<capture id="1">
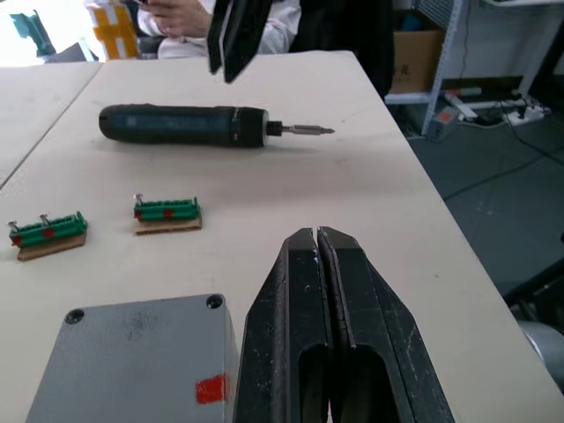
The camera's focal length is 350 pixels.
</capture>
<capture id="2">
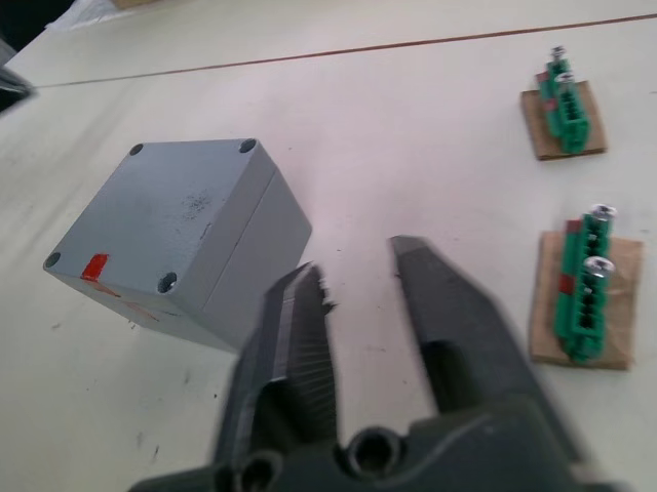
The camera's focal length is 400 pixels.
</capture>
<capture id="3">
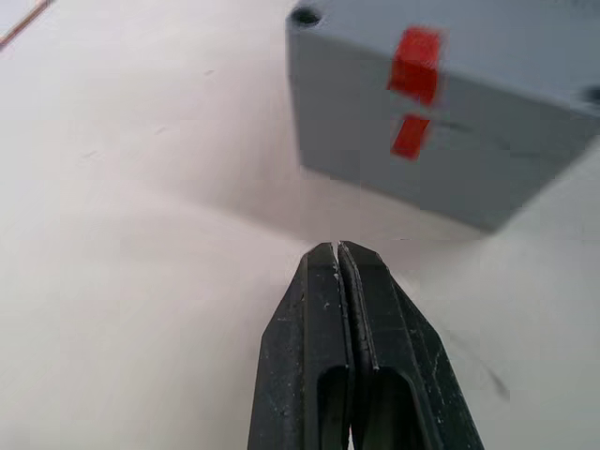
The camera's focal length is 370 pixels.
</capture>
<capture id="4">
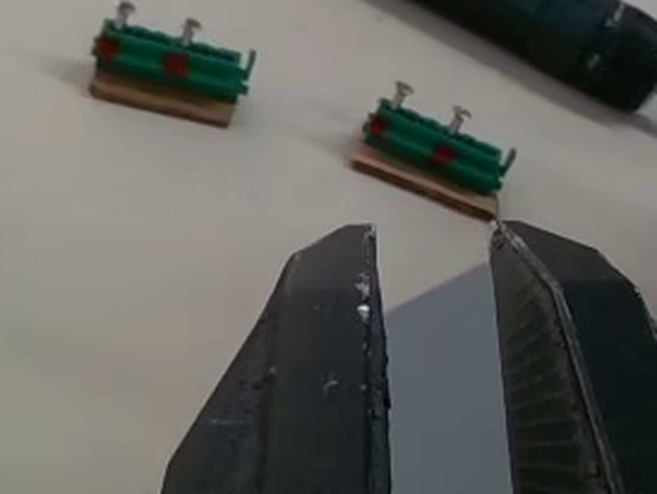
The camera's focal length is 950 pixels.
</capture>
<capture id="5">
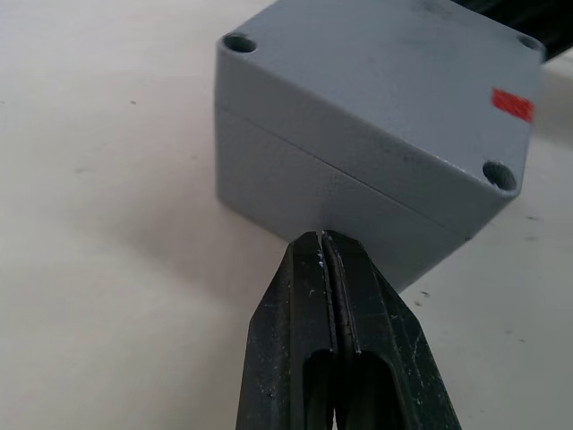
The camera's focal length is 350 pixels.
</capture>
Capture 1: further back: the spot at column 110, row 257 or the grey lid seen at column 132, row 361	The spot at column 110, row 257
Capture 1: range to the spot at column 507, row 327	0.207 metres
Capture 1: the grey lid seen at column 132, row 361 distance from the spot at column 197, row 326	0.028 metres
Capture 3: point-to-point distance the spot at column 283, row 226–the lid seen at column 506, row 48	0.076 metres
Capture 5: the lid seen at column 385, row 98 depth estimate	0.074 metres
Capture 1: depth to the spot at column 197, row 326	0.149 metres
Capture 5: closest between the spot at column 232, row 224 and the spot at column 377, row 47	The spot at column 377, row 47
